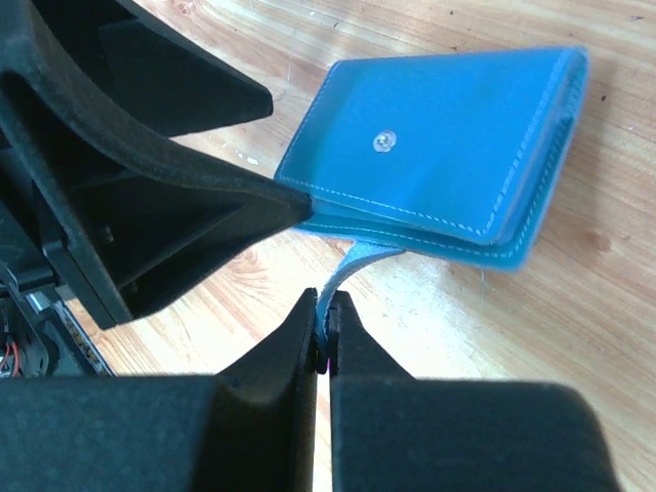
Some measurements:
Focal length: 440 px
Taking point (624, 196) as the reference, how far behind it is point (319, 53) in depth?
A: 8 centimetres
B: 19 centimetres
C: 12 centimetres
D: 30 centimetres
Answer:
A
Taking point (87, 267) as the reference, how far behind it is point (164, 115) in depth?
A: 13 centimetres
B: 8 centimetres
C: 22 centimetres
D: 38 centimetres
Answer:
B
Taking point (202, 403) as the reference, how far behind it is point (347, 321) in depth?
A: 5 centimetres
B: 8 centimetres
C: 13 centimetres
Answer:
B
Quick one: depth of point (528, 233)?
A: 13 centimetres
B: 20 centimetres
Answer:
A
How far apart, point to point, are point (347, 321) and point (164, 115)?
A: 14 centimetres
B: 27 centimetres
Answer:
A
